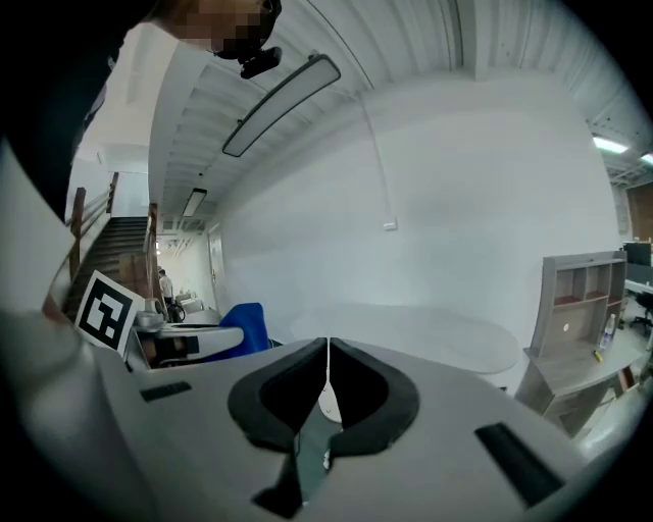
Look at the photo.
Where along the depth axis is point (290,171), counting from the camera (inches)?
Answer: ~62.3 inches
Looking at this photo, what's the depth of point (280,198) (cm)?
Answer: ~168.5 centimetres
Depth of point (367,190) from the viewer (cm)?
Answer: ~111.3 centimetres
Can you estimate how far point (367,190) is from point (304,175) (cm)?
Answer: ~73.0 centimetres
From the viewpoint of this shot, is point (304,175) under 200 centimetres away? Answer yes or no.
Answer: yes
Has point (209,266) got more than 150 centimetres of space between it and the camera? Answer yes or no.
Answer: yes
